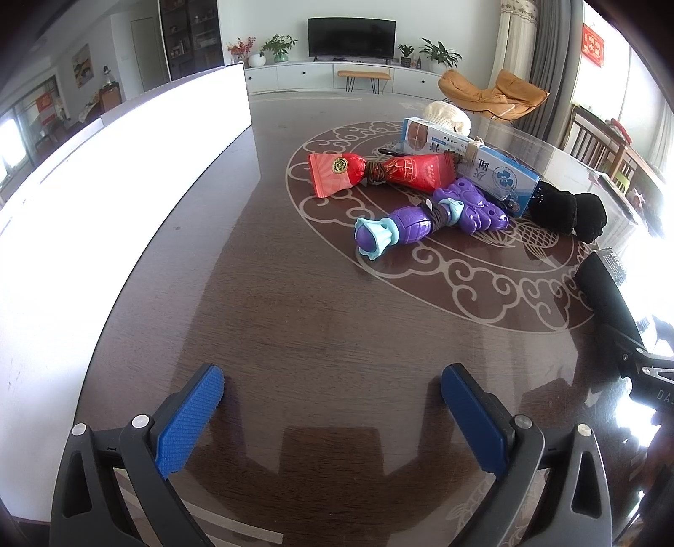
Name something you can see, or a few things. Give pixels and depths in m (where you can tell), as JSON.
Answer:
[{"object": "red pouch", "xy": [379, 170], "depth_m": 0.179}, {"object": "white board", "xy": [105, 202]}, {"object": "purple toy", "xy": [429, 216], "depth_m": 0.145}]

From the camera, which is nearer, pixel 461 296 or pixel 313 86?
pixel 461 296

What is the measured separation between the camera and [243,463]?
8.9 centimetres

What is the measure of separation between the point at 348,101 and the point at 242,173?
0.964 feet

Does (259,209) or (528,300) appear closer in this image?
(528,300)

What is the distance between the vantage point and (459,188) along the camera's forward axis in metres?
0.17

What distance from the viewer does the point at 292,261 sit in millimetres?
152

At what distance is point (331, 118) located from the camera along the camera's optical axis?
12.04 inches

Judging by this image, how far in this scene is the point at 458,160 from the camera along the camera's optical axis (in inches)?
7.35

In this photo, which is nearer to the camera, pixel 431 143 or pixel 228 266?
pixel 228 266

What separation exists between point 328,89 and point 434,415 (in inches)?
113.25

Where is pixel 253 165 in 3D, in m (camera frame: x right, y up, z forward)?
(-0.074, 0.124, 0.225)

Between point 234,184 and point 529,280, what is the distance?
0.25m

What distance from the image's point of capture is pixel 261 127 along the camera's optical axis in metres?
0.29

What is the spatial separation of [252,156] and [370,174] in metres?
0.13

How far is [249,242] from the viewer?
162 millimetres

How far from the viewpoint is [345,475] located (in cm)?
8.7

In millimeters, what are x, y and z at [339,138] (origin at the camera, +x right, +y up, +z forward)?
(11, 175, 259)
